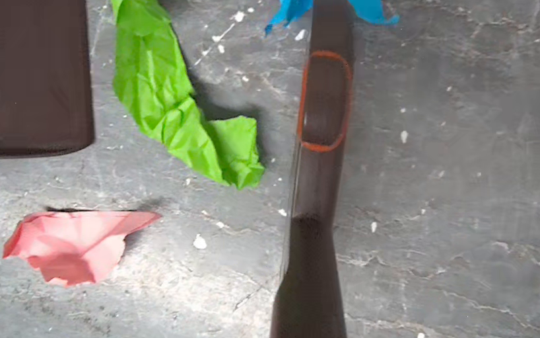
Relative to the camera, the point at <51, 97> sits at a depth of 28 cm.
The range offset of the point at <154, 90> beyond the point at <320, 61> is 11 cm.
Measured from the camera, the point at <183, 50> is 27 cm away.
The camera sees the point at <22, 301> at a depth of 30 cm.
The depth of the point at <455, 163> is 27 cm.
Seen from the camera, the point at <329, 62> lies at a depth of 15 cm.
